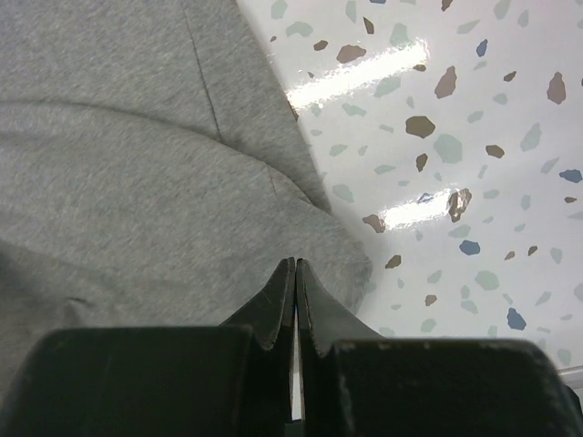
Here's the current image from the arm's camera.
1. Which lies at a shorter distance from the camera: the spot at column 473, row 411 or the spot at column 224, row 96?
spot at column 473, row 411
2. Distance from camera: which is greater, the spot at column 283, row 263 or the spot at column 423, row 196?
spot at column 423, row 196
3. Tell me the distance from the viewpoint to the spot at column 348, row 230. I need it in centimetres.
29.0
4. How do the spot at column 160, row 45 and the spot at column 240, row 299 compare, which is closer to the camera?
spot at column 160, row 45
